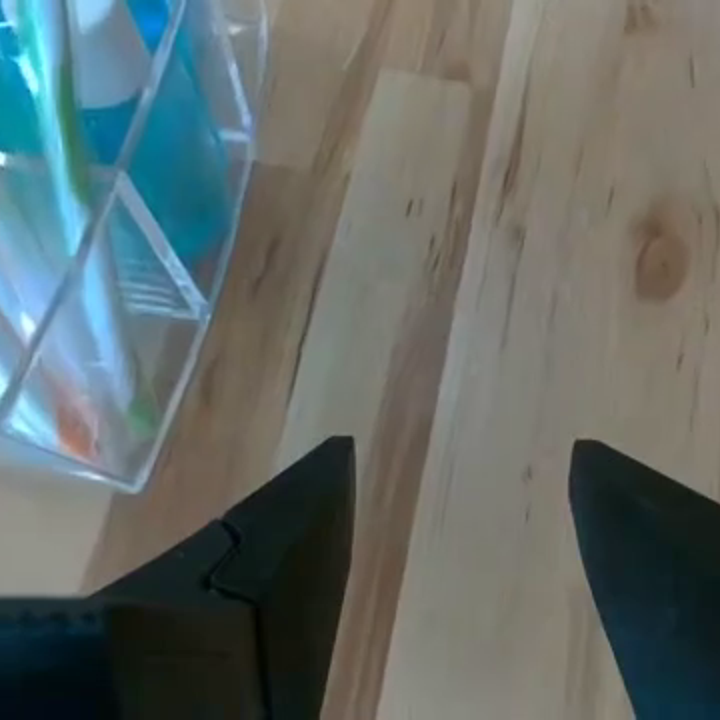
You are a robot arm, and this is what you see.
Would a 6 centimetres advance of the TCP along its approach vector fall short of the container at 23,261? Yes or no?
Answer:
no
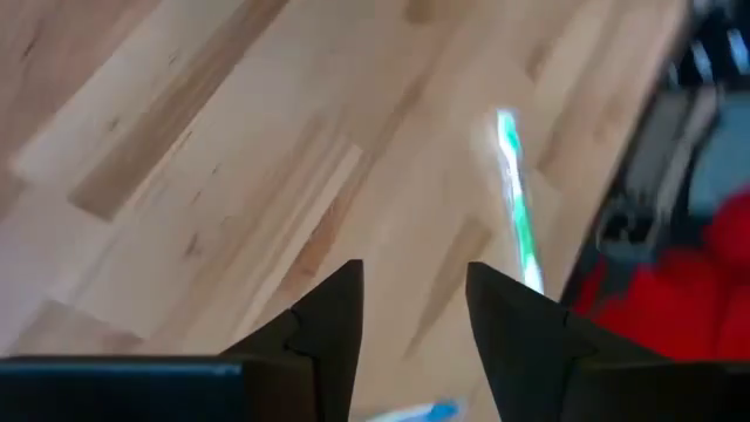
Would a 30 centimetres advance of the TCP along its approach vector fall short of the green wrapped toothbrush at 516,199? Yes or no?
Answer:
no
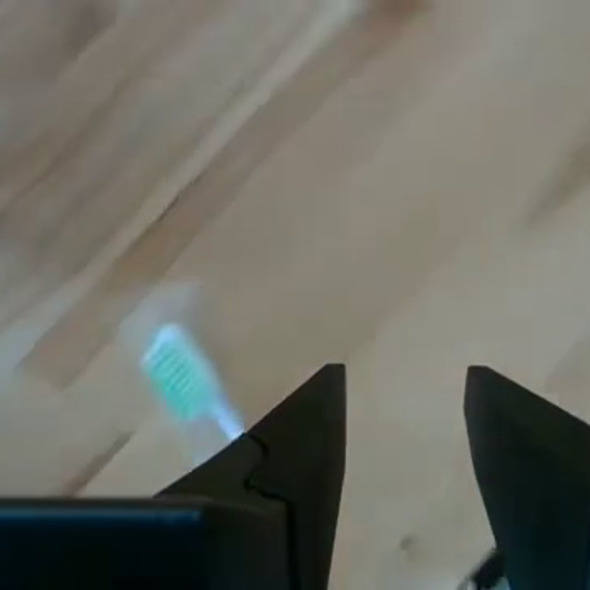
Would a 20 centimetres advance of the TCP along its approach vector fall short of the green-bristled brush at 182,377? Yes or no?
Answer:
no
